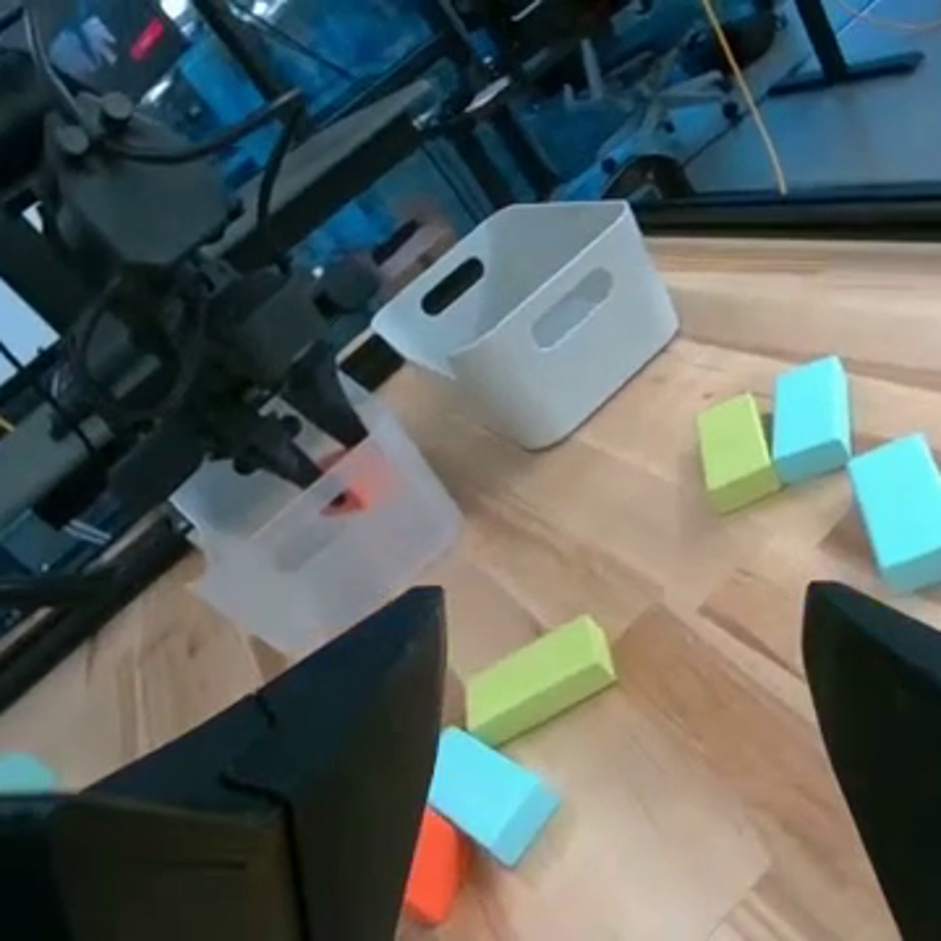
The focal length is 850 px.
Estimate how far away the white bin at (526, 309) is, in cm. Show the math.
Real size ≈ 13.3 cm
Edge pixels: (460, 386), (636, 226)
Size in the image = √((636 − 460)² + (386 − 226)²) = 238 px
Distance = focal length × real size / size in the image = 850 × 13.3 / 238 = 47.5 cm
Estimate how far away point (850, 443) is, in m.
0.351
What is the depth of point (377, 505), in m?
0.451
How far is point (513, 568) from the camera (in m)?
0.429
